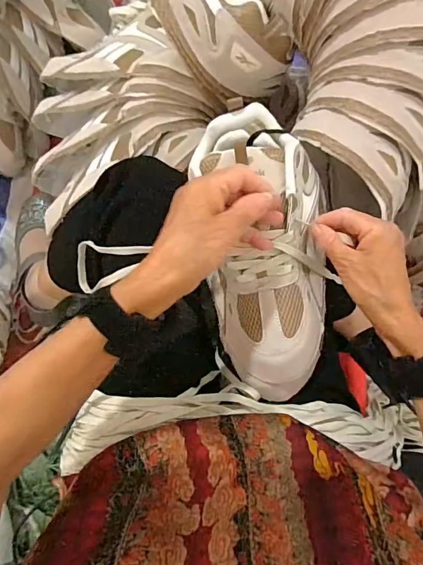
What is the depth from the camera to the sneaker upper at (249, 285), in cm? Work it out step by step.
Opposite edges: (236, 111), (290, 400)
Real size parallel to the image plane: about 28.0 cm
Size in pixels = sqrt((290 - 236)^2 + (400 - 111)^2) = 294 px
Focal length: about 410 px
Depth = focal length * real size / size in pixels = 410 * 28.0 / 294 = 39.0 cm
